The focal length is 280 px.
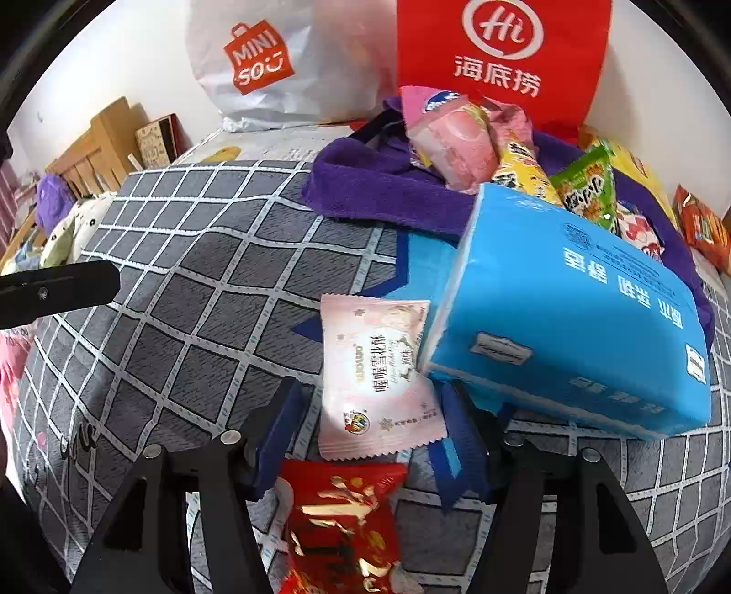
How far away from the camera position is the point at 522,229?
9.4cm

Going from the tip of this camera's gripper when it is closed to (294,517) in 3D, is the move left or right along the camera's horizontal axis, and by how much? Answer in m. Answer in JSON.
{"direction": "left", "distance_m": 0.027}

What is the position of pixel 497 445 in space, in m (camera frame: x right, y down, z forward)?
(0.037, 0.039, 0.070)

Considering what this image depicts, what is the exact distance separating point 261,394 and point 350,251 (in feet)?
0.309

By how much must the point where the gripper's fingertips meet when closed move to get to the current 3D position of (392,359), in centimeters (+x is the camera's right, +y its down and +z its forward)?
(0.8, -1.7, -1.6)

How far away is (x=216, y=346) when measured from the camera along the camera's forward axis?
133 millimetres

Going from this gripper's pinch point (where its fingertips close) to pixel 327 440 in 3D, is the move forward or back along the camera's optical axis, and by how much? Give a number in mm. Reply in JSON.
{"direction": "back", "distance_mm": 23}

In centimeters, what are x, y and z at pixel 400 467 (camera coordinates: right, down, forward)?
(1.2, 6.2, 9.9)

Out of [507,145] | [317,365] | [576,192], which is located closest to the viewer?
[317,365]

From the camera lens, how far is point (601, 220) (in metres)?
0.156

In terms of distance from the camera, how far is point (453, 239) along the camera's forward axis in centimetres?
16.4

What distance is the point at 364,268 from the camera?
15.8 centimetres

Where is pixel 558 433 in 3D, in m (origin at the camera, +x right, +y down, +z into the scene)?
(0.091, 0.060, 0.105)

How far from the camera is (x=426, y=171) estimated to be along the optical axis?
0.205 meters

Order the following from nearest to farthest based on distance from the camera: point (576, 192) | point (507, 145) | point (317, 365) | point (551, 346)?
point (551, 346) → point (317, 365) → point (507, 145) → point (576, 192)

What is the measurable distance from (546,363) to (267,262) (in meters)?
0.154

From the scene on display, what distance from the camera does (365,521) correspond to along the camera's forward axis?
7.7 centimetres

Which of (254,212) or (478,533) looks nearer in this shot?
(478,533)

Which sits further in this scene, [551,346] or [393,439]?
[393,439]

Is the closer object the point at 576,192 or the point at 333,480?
the point at 333,480

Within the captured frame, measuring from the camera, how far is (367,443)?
4.13 inches

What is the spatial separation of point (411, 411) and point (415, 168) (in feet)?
0.626

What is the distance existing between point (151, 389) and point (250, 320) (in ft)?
0.240

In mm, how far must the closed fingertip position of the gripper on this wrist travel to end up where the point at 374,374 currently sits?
21

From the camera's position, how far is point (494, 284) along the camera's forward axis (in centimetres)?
8.3

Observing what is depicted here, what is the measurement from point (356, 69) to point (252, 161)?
17.1 cm

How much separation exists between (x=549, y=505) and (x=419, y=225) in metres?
0.166
